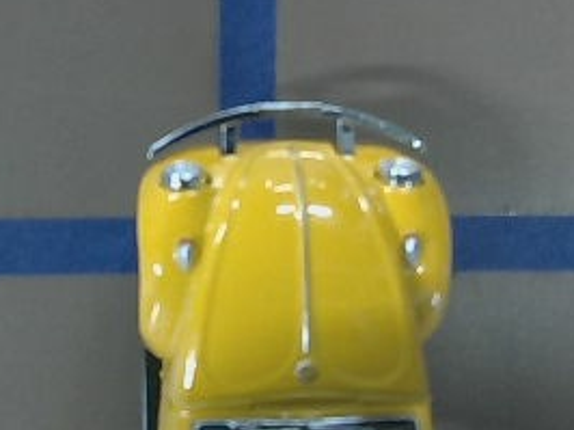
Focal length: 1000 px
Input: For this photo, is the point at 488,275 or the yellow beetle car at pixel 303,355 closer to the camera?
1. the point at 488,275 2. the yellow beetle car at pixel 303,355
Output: 2
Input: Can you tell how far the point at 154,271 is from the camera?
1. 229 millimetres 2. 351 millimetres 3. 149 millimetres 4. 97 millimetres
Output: 3
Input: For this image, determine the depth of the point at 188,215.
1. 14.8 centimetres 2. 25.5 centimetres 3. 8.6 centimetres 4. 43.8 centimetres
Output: 1
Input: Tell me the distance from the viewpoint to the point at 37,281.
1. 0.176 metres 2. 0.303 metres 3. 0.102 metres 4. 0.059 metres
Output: 1
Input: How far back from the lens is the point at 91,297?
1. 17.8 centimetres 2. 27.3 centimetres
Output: 1
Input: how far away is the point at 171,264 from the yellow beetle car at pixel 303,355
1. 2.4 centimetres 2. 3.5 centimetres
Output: 1
